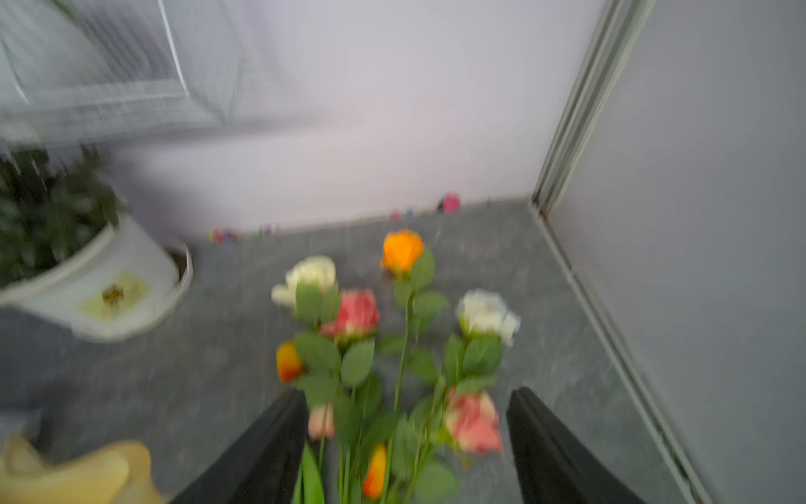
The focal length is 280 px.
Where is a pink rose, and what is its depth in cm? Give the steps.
Location: (471, 417)
Edge pixels: (446, 427), (498, 420)
Apparent size = sqrt((498 - 446)**2 + (427 - 420)**2) = 52 px
True size ~ 5.6 cm
Depth = focal length * true size / apparent size = 280 * 5.6 / 52 = 30.2 cm
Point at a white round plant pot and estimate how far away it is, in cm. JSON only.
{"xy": [107, 295], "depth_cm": 36.2}
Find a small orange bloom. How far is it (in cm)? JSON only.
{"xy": [289, 363], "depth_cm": 35.7}
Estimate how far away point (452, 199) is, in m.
0.531
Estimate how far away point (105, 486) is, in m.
0.134
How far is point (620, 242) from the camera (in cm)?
40.0
